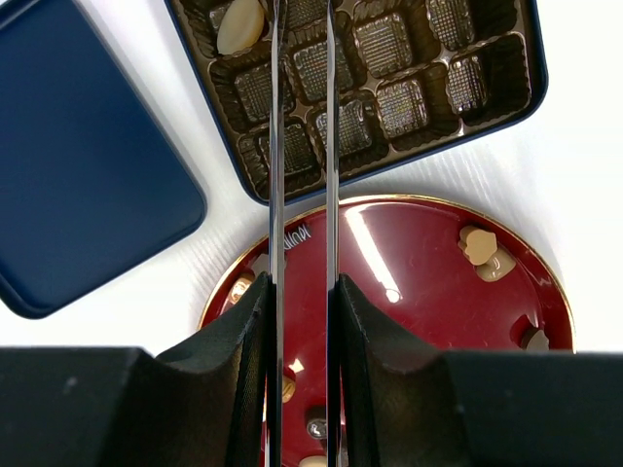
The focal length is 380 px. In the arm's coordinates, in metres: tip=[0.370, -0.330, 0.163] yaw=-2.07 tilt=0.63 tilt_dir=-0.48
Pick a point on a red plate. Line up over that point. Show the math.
Red plate: pixel (401, 255)
Going straight down, the gripper lands at: (307, 219)
Offset right in the picture ≈ 0.072 m
Offset up in the picture ≈ -0.032 m
Picture right, in the arm's axes = (cos(yaw), sin(yaw)) = (cos(-2.07), sin(-2.07)) = (-0.479, -0.878)
Picture up, in the arm's axes = (-sin(yaw), cos(yaw)) = (0.878, -0.479)
Move = offset right × picture right + offset up × picture up = 0.072 × (-0.479, -0.878) + (-0.032) × (0.878, -0.479) = (-0.063, -0.048) m
Goal = tip + move = (0.370, -0.330) + (-0.063, -0.048) = (0.307, -0.378) m
Length of the move = √((-0.063)² + (-0.048)²) = 0.079 m
Lined up to begin with (within 0.02 m)? 0.079 ≥ 0.02, so no
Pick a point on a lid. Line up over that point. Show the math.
Lid: pixel (98, 194)
Going straight down, the gripper lands at: (307, 219)
Offset right in the picture ≈ -0.158 m
Offset up in the picture ≈ 0.013 m
Picture right, in the arm's axes = (cos(yaw), sin(yaw)) = (cos(-2.07), sin(-2.07)) = (-0.479, -0.878)
Picture up, in the arm's axes = (-sin(yaw), cos(yaw)) = (0.878, -0.479)
Move = offset right × picture right + offset up × picture up = -0.158 × (-0.479, -0.878) + 0.013 × (0.878, -0.479) = (0.087, 0.132) m
Goal = tip + move = (0.370, -0.330) + (0.087, 0.132) = (0.457, -0.198) m
Length of the move = √(0.087² + 0.132²) = 0.158 m
Lined up to begin with (within 0.02 m)? 0.158 ≥ 0.02, so no
